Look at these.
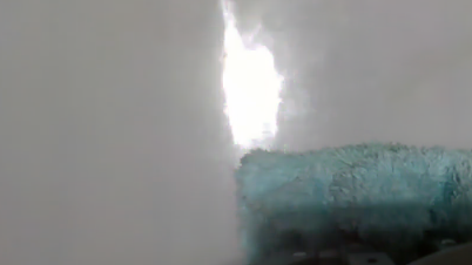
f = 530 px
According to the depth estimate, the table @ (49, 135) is 24.7 cm from the camera.
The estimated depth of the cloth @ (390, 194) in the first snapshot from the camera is 15.6 cm.
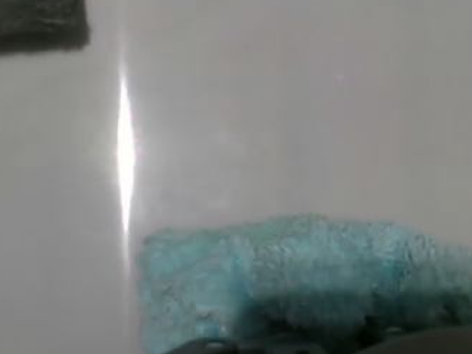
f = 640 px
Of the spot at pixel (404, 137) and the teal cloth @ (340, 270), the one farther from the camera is the spot at pixel (404, 137).
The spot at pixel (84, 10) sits 24.0 cm from the camera.
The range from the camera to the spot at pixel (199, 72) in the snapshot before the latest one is 24.3 cm.
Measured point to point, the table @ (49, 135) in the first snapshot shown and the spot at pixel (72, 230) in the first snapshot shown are 4.3 cm apart.
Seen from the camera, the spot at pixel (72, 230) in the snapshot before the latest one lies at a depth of 24.4 cm.
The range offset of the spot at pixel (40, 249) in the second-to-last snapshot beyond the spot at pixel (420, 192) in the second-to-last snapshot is 9.1 cm.
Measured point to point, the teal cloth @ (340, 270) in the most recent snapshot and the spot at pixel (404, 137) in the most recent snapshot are 9.8 cm apart.
